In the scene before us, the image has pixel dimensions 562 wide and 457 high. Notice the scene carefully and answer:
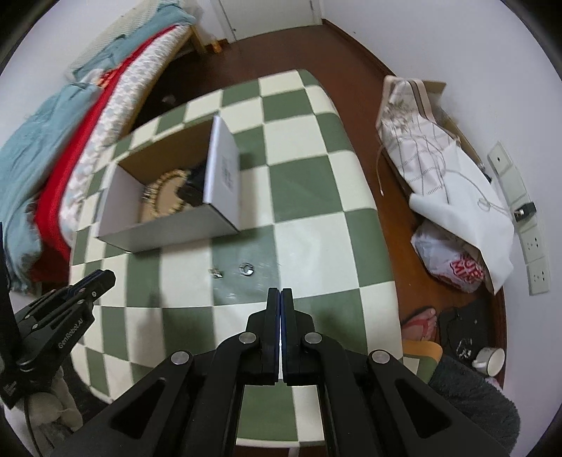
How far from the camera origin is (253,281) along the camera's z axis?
0.720 feet

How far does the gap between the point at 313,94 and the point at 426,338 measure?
0.674m

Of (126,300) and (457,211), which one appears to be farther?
(457,211)

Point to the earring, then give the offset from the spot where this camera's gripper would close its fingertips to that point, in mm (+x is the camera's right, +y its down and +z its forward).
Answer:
(216, 272), offset (-70, 0, 101)

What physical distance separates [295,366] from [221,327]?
164 millimetres

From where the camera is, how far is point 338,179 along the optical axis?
236 mm

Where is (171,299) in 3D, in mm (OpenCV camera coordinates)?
(-131, 73, 232)

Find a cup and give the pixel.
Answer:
(489, 358)

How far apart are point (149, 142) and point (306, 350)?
450 millimetres

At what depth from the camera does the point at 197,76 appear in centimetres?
126.1

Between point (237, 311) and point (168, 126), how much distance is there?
37.4 centimetres

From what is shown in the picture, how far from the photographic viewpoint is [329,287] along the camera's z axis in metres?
0.202

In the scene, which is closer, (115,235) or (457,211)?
(115,235)

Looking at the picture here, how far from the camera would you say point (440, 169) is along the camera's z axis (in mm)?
455

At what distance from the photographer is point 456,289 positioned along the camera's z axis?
1.723 ft

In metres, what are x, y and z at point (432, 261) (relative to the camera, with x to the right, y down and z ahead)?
(0.435, 0.063, 0.506)

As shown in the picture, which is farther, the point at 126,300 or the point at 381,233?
the point at 126,300

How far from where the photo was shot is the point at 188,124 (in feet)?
1.091

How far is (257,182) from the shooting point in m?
0.256
